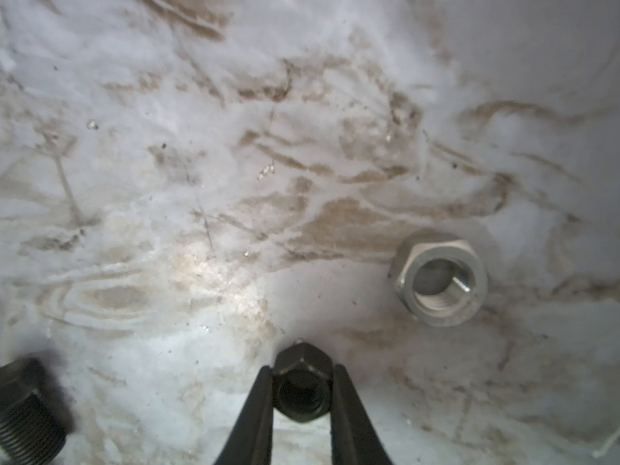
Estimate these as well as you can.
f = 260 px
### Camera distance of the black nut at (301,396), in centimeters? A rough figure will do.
Roughly 9 cm

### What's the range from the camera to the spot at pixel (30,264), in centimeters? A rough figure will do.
Roughly 10 cm

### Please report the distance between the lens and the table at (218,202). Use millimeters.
Roughly 90 mm

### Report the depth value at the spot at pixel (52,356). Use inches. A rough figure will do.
Roughly 4 in

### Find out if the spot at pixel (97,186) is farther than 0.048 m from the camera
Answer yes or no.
Yes

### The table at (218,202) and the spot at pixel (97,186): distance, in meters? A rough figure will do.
Roughly 0.05 m

